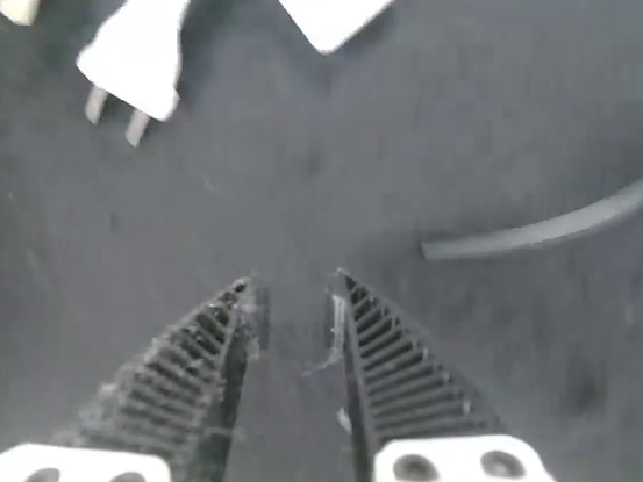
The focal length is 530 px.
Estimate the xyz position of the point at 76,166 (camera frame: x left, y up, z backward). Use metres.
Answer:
(0.074, 0.023, -0.157)

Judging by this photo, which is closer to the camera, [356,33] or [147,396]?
[147,396]

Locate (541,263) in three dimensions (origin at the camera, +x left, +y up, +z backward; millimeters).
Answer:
(-73, -7, -179)

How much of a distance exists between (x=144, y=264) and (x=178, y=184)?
1.16 inches

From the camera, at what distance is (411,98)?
157mm

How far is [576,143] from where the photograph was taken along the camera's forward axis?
0.17 meters

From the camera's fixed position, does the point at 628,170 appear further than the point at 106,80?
Yes

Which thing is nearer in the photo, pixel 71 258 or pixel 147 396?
pixel 147 396

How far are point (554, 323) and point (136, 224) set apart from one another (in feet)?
0.47

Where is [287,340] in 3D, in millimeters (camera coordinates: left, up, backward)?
(12, -34, -183)

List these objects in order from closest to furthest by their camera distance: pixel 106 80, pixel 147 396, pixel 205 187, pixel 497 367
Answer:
pixel 147 396 < pixel 106 80 < pixel 205 187 < pixel 497 367

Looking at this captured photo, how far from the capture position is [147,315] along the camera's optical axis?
176 mm

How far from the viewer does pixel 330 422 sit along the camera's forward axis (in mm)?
196

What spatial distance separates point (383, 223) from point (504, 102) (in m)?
0.05

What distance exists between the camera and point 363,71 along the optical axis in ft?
0.50

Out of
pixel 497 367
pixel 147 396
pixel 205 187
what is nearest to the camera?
pixel 147 396

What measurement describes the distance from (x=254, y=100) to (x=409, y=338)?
0.285ft

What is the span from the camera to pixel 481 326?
186mm

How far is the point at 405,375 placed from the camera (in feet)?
0.31

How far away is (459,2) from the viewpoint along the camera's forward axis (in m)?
0.15

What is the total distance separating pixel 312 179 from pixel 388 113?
0.03 metres

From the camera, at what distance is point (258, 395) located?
190 mm

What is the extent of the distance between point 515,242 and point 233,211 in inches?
3.63
